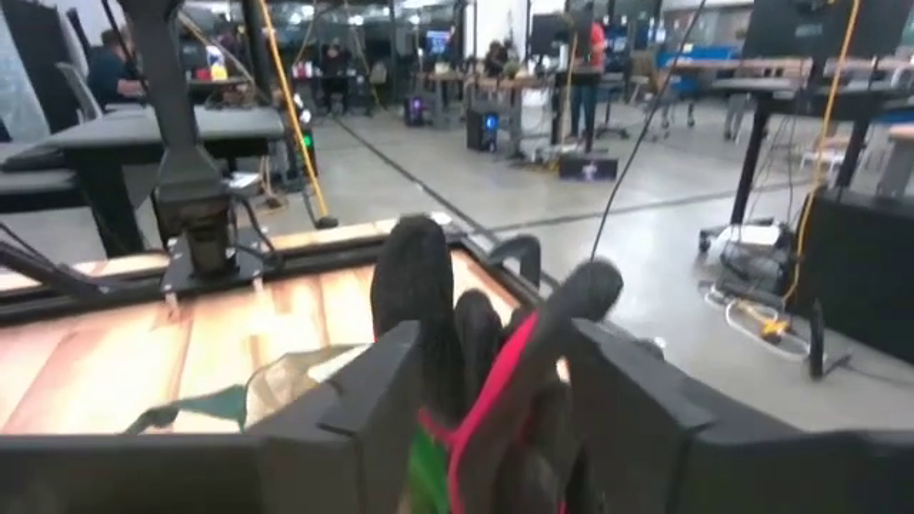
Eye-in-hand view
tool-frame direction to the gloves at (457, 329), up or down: down
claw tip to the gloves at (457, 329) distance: 75mm
